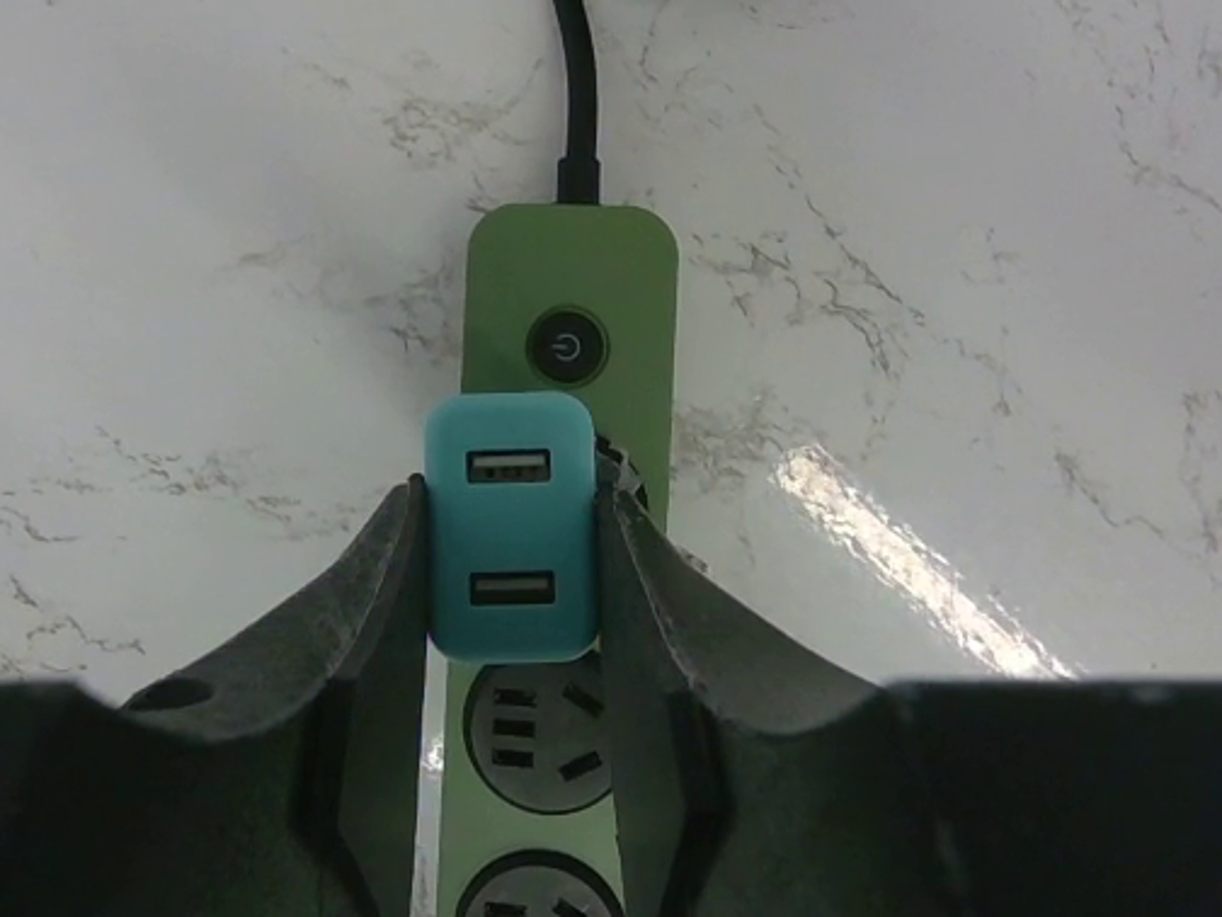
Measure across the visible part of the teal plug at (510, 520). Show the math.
True size ≈ 3.9 cm
Edge pixels: (509, 394), (513, 661)
Apparent size = √((513 − 509)² + (661 − 394)²) = 267 px
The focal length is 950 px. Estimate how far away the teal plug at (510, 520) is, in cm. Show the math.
Depth = focal length × true size ÷ apparent size = 950 × 3.9 ÷ 267 = 13.9 cm
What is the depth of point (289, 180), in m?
0.24
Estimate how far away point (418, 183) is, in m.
0.24
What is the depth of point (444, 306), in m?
0.23
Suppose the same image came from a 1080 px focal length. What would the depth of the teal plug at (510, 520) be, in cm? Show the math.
Depth = focal length × true size ÷ apparent size = 1080 × 3.9 ÷ 267 = 15.8 cm
